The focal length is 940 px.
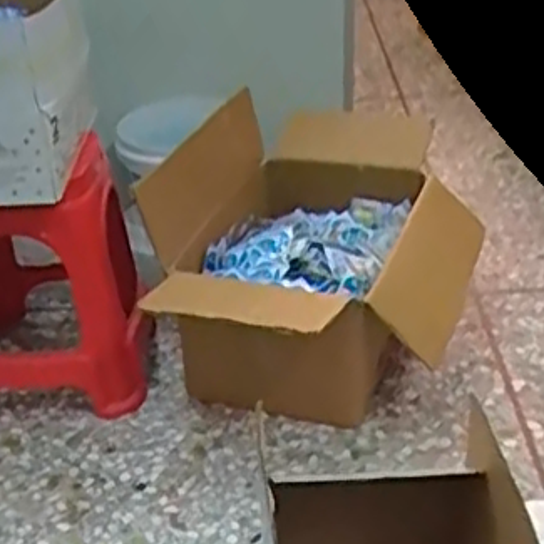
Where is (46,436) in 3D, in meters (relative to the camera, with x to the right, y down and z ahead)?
(-0.420, 0.305, 1.706)

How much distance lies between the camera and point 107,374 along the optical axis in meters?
1.776

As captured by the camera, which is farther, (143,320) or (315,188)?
(315,188)

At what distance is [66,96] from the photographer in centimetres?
148.8

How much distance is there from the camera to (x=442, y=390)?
1.783m

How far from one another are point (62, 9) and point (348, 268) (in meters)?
0.710

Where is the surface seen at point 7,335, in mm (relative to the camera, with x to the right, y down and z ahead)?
(-596, 143, 2073)

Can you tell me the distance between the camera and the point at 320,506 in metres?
0.989

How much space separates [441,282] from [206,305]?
0.438 metres

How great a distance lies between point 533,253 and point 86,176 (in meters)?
1.141

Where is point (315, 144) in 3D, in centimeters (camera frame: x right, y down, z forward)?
(9.4, -27.8, 209.1)

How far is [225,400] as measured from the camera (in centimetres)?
175.4

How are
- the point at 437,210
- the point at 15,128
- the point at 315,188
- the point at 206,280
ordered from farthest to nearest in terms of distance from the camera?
the point at 315,188, the point at 437,210, the point at 206,280, the point at 15,128

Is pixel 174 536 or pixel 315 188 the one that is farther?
pixel 315 188

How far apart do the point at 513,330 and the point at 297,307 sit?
2.100 feet

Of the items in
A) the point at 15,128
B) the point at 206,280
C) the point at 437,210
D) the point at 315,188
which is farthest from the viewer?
the point at 315,188

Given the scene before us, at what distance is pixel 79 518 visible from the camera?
1.512 meters

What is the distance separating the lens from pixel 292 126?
2.142 metres

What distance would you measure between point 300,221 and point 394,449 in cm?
55.2

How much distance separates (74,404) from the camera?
1771 millimetres

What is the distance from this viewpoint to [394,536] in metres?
1.011

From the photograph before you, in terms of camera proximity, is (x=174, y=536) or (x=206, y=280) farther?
(x=206, y=280)

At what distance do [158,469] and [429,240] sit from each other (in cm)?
64.1
